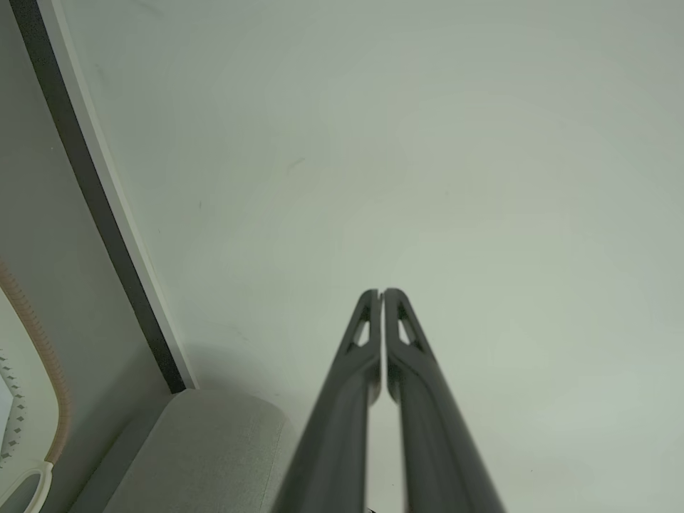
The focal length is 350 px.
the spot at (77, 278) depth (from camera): 23.9 inches
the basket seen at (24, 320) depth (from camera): 14.3 inches
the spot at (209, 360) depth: 31.6 inches
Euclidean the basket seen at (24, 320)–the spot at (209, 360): 18.6 inches
